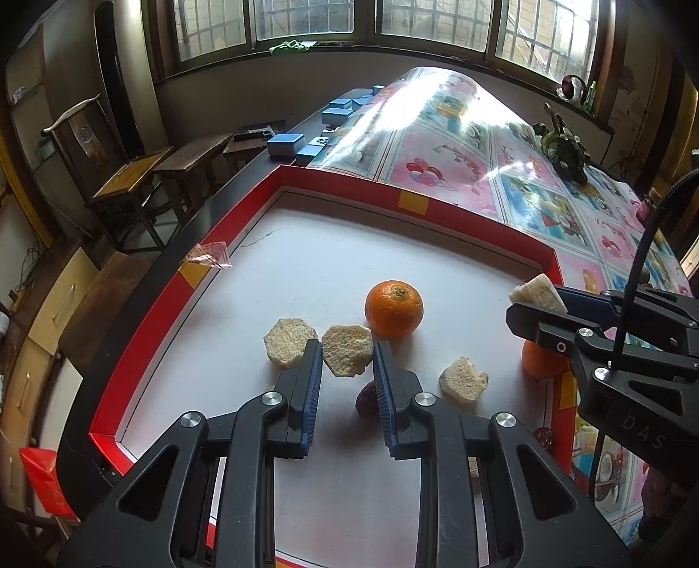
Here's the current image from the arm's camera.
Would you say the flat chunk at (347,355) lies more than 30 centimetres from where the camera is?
no

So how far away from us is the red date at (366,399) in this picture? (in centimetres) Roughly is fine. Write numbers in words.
twelve centimetres

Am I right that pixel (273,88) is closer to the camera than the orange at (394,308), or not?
no

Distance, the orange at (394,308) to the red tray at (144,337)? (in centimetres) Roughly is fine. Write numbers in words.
fifteen centimetres

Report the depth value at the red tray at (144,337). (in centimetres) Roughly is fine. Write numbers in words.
thirteen centimetres

